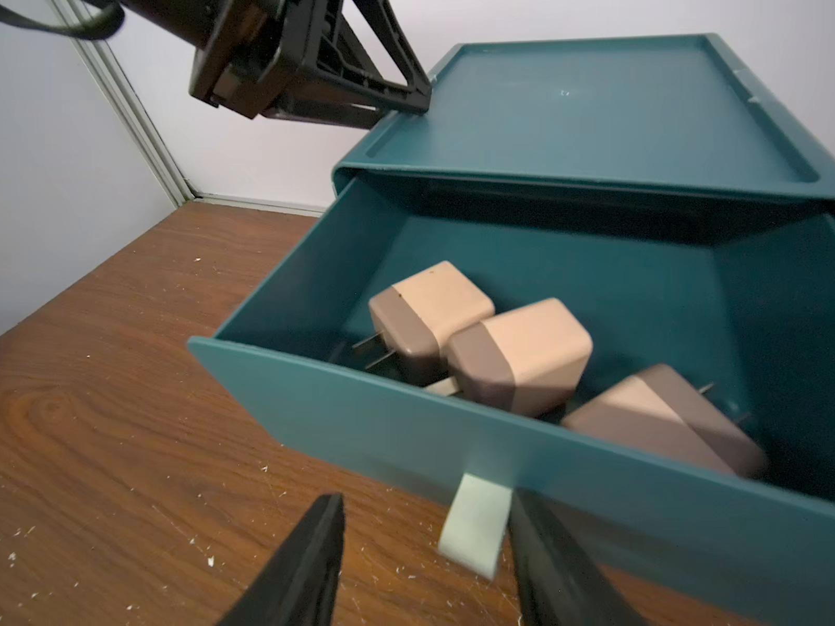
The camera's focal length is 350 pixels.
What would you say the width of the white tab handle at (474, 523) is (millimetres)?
Approximately 16 millimetres.
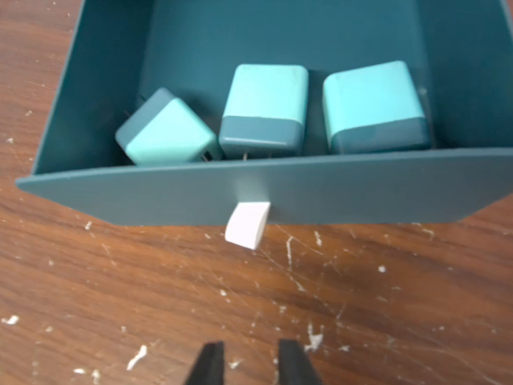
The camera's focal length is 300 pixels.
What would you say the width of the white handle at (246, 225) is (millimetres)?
Approximately 15 millimetres.
